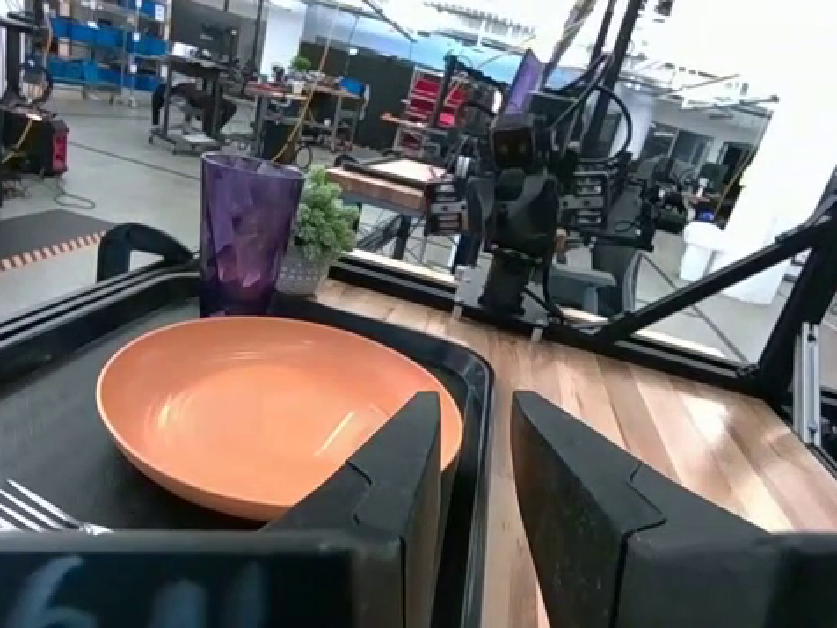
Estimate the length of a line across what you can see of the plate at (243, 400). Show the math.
Real size ≈ 23.8 cm
Edges: (102, 418), (459, 418)
Size in pixels = 459 - 102 = 357 px
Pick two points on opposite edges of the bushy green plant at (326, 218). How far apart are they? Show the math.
Real size ≈ 9.1 cm
Edges: (321, 260), (331, 183)
Size in pixels = √((331 - 321)² + (260 - 183)²) = 78 px
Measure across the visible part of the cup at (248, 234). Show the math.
Real size ≈ 7.7 cm
Edges: (201, 234), (291, 234)
Size in pixels = 291 - 201 = 90 px
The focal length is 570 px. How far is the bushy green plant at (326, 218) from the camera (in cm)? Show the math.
Distance = focal length · real size / size in pixels = 570 · 9.1 / 78 = 66.5 cm
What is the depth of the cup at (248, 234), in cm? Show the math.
Distance = focal length · real size / size in pixels = 570 · 7.7 / 90 = 48.8 cm
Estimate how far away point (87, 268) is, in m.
2.799
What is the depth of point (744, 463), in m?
0.555
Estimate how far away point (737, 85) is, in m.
4.399
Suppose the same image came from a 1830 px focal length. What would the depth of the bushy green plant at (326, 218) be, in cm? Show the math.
Distance = focal length · real size / size in pixels = 1830 · 9.1 / 78 = 213.5 cm
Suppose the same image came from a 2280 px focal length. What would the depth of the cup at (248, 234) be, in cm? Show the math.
Distance = focal length · real size / size in pixels = 2280 · 7.7 / 90 = 195.1 cm
